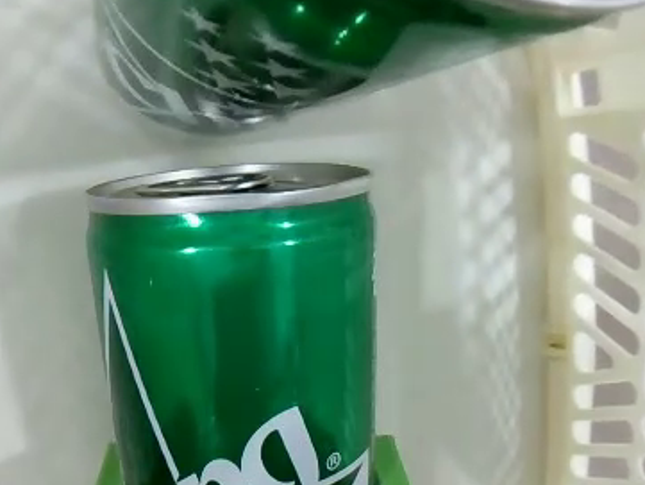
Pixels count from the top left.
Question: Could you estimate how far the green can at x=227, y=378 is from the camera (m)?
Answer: approx. 0.096 m

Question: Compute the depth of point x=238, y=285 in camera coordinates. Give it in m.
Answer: approx. 0.094 m

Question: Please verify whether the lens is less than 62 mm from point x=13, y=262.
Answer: no

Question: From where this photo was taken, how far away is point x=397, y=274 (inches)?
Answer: approx. 7.0 in

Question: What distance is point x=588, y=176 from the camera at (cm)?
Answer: approx. 17.1 cm

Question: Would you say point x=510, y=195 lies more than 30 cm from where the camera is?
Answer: no

